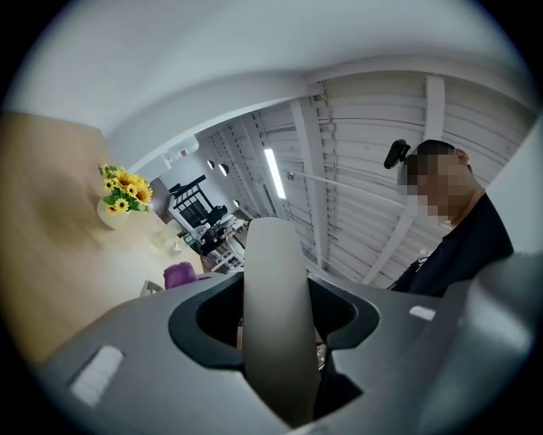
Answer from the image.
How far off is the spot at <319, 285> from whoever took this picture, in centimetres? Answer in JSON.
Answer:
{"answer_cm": 7.1}
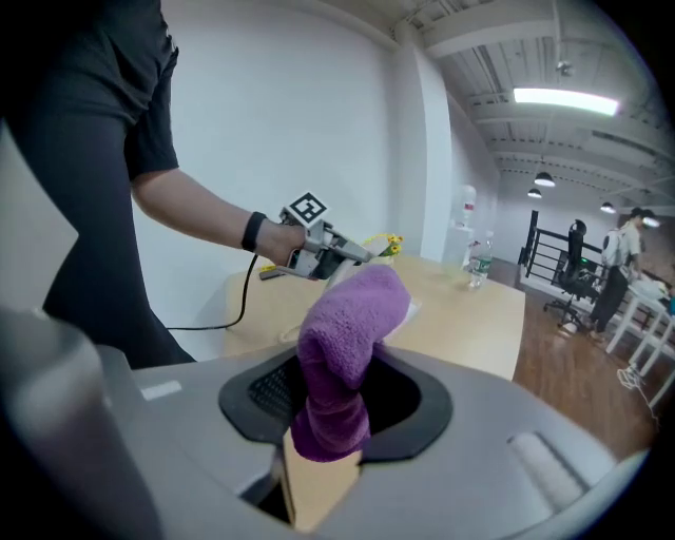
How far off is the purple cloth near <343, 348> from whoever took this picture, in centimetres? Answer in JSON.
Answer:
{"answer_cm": 7.5}
